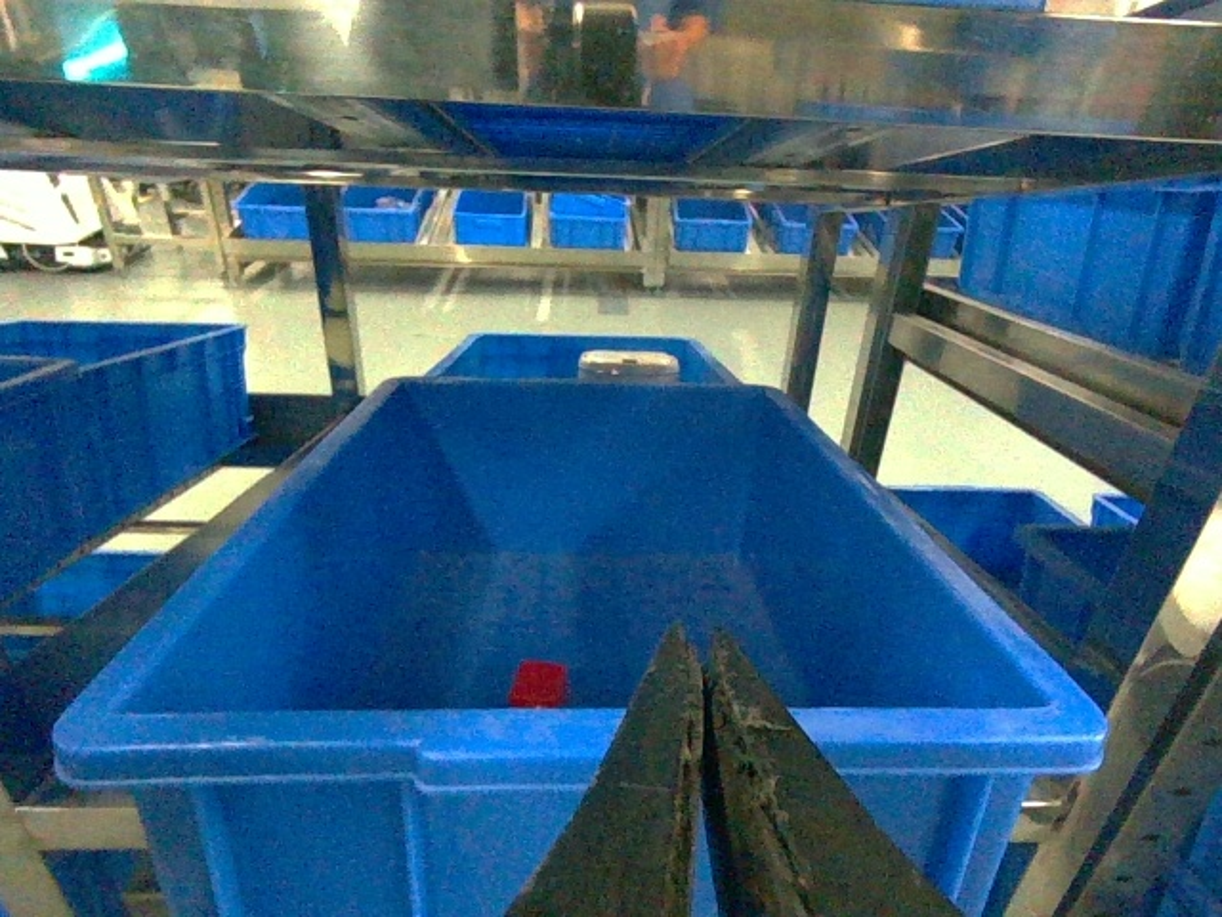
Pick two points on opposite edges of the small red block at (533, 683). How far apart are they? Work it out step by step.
Real size ≈ 3.5 cm
Opposite edges: (512, 683), (568, 683)
Apparent size = 568 − 512 = 56 px
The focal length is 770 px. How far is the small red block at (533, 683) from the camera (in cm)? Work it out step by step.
Depth = focal length × real size ÷ apparent size = 770 × 3.5 ÷ 56 = 48.1 cm
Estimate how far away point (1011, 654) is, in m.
0.302
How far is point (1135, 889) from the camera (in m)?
0.576
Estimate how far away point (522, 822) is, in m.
0.250
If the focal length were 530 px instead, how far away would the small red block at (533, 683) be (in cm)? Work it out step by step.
Depth = focal length × real size ÷ apparent size = 530 × 3.5 ÷ 56 = 33.1 cm
